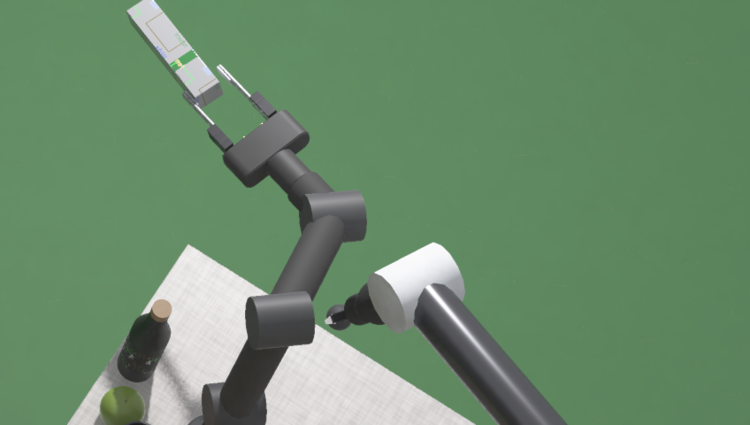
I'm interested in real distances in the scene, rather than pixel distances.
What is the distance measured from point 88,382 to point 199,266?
912 mm

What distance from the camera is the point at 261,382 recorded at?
4.593m

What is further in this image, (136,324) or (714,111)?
(714,111)

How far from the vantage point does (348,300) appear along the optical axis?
4.704 metres

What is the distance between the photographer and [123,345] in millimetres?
4903

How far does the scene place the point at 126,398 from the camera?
4.845 m

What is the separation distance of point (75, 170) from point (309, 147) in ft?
1.525

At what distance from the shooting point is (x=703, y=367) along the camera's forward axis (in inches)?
244.31

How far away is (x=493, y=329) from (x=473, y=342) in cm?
167.5

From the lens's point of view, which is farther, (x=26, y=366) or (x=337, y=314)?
(x=26, y=366)

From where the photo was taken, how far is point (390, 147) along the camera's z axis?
6238 mm

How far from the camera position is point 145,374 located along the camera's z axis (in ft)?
16.130

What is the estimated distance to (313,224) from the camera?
4576 millimetres

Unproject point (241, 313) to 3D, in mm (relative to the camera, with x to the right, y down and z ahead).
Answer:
(-209, 159, 5029)

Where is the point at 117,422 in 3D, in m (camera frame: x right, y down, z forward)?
(-0.392, 0.319, 4.854)

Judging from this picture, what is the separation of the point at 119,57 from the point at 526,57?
825 millimetres
